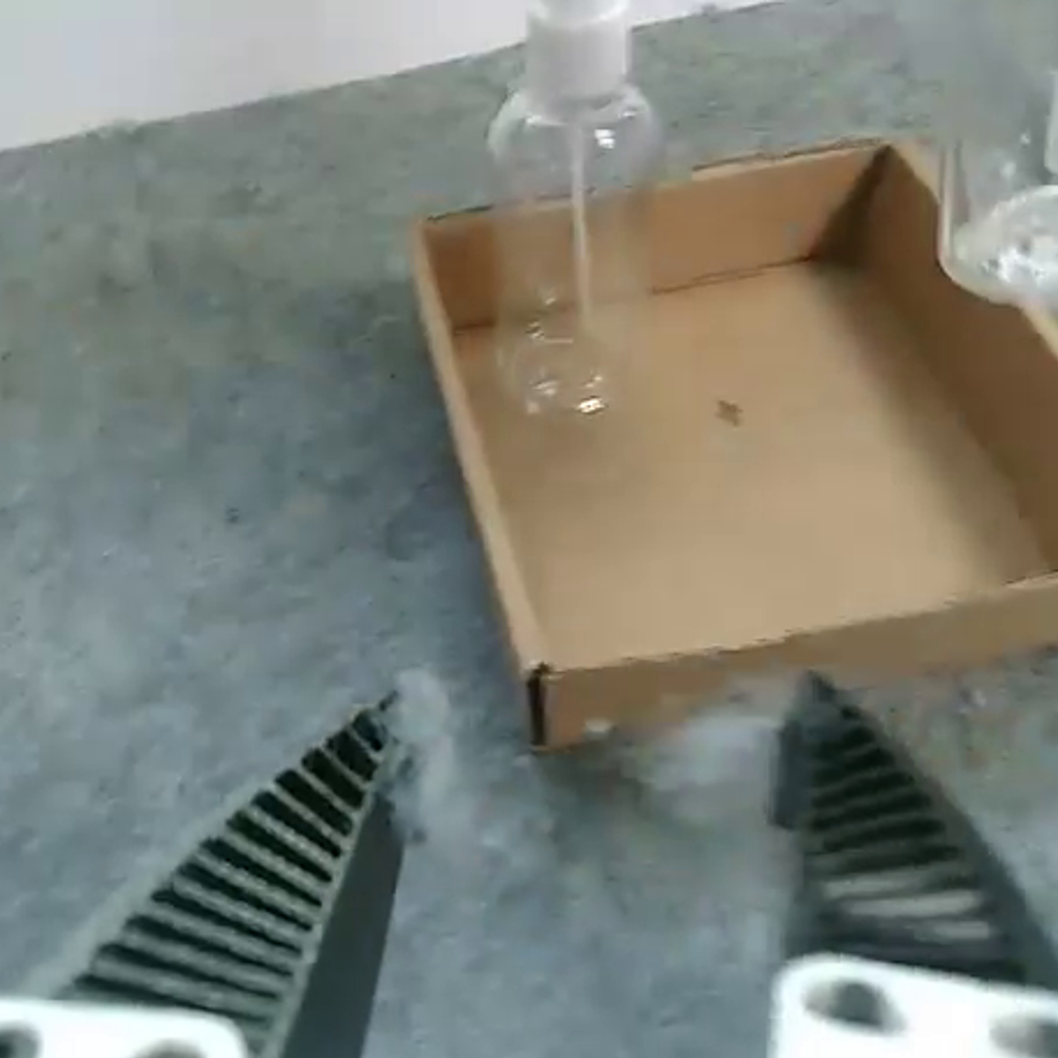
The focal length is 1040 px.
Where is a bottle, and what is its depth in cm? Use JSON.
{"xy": [575, 137], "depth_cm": 24.1}
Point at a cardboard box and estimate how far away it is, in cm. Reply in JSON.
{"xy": [857, 473], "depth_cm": 29.1}
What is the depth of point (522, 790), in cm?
24.6
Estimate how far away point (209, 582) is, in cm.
28.6
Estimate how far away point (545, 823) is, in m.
0.242
